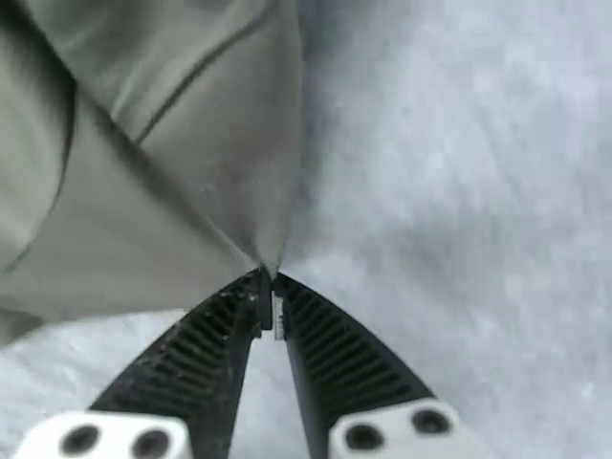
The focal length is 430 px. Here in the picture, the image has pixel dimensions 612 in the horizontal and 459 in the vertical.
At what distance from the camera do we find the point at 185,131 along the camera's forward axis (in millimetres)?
133

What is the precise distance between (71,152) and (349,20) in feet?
0.311

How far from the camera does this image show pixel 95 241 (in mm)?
153

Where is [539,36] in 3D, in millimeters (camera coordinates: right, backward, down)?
(62, -112, -48)

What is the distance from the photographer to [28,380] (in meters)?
0.196

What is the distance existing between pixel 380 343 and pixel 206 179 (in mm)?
76

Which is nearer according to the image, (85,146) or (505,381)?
(85,146)

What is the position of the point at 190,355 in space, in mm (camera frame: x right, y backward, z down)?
(-24, -97, 29)

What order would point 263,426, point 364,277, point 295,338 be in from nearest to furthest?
point 295,338 < point 364,277 < point 263,426

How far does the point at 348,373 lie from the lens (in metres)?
0.092

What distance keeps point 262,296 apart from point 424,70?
7.8 cm

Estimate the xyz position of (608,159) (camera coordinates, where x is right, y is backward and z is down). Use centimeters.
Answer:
(8.9, -12.5, -1.9)

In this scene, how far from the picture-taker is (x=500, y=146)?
12.7cm

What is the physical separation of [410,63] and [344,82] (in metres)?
0.018

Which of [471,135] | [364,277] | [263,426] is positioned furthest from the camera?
[263,426]

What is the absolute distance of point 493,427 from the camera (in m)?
0.186

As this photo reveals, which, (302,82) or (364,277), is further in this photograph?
(364,277)

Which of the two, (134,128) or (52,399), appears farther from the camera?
(52,399)

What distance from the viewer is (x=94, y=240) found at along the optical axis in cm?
15.3

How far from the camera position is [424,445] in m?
0.072

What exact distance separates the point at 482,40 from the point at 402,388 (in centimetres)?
9.0

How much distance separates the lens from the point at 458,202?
0.449 ft

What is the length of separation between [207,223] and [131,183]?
27mm
